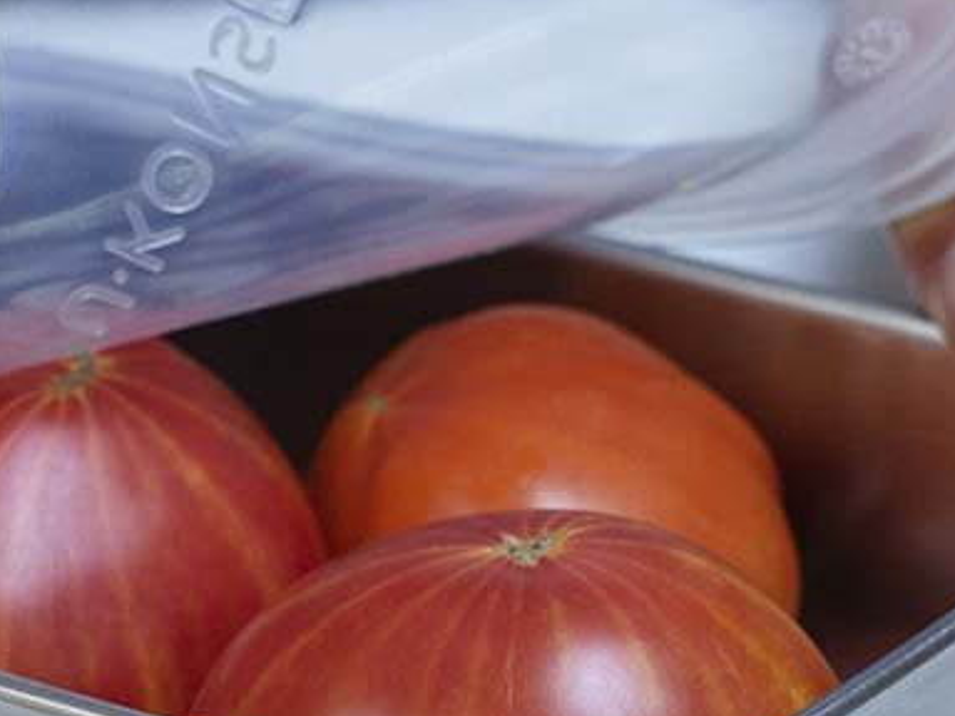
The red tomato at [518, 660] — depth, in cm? I'd say 47.6 cm.
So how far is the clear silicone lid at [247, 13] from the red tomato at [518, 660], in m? Roughly 0.078 m.
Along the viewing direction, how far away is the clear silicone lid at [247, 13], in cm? 51.0 cm or so.
